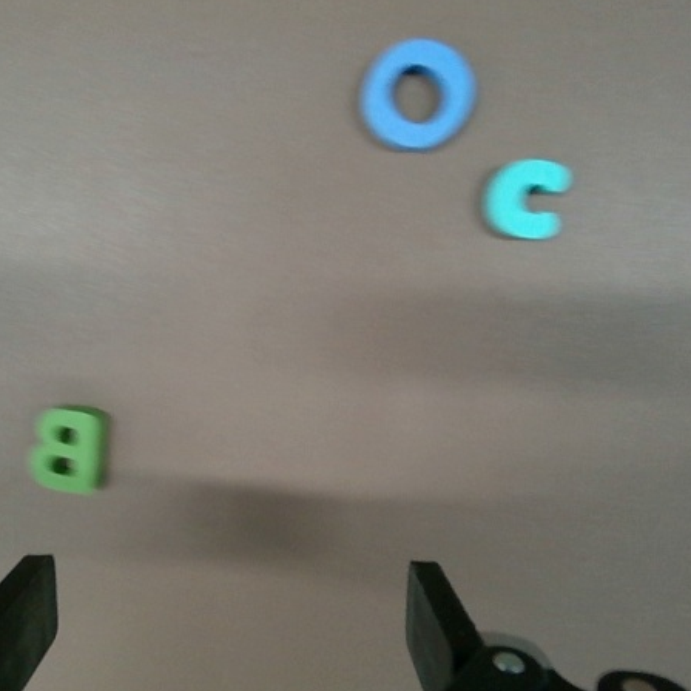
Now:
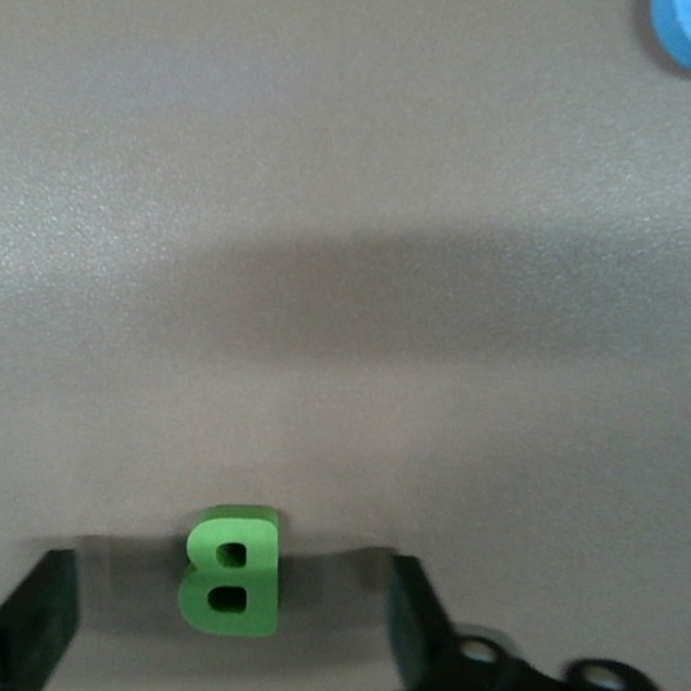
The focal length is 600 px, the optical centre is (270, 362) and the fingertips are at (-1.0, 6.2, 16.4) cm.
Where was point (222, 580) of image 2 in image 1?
[58, 452]
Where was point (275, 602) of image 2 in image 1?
[93, 472]
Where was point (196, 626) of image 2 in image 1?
[39, 482]
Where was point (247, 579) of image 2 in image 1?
[76, 454]
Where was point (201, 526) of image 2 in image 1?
[44, 411]
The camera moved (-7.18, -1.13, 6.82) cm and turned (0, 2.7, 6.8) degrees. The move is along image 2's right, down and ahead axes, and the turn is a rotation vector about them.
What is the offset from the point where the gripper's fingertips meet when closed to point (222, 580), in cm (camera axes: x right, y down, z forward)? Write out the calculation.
Match in image 1: (58, 452)
Lens distortion: small
Without the rotation = (58, 452) rotated by (0, -2.7, -6.8) degrees = (38, 480)
Parallax in x = 38 − 222 = -184 px
Pixels from centre = 38 − 270 = -232 px
Depth = (focal length × move right − pixels from centre × move ahead) / parallax = (600 × (-7.18) − (-232) × 6.82) / (-184) = (-4308 − (-1582.24)) / (-184) = -2725.76 / (-184) = 14.8 cm
Right of the camera = (x − centre x) × depth / focal length = (222 − 270) × 14.8 / 600 = -1.2 cm
Down from the camera = (y − centre y) × depth / focal length = (580 − 362) × 14.8 / 600 = 5.4 cm
From the fingertips = (right, down, depth) − fingertips = (-1.2, 5.4, 14.8) − (-1.0, 6.2, 16.4) = (-0.2, -0.8, -1.6) cm
Between the fingers? yes
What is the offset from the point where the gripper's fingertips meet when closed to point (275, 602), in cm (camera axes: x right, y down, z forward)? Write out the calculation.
Match in image 1: (93, 472)
Lens distortion: small
Without the rotation = (93, 472) rotated by (0, -2.7, -6.8) degrees = (76, 496)
Parallax in x = 76 − 275 = -199 px
Pixels from centre = 76 − 270 = -194 px
Depth = (focal length × move right − pixels from centre × move ahead) / parallax = (600 × (-7.18) − (-194) × 6.82) / (-199) = (-4308 − (-1323.08)) / (-199) = -2984.92 / (-199) = 15.0 cm
Right of the camera = (x − centre x) × depth / focal length = (275 − 270) × 15.0 / 600 = 0.1 cm
Down from the camera = (y − centre y) × depth / focal length = (602 − 362) × 15.0 / 600 = 6.0 cm
From the fingertips = (right, down, depth) − fingertips = (0.1, 6.0, 15.0) − (-1.0, 6.2, 16.4) = (1.1, -0.2, -1.4) cm
Between the fingers? yes
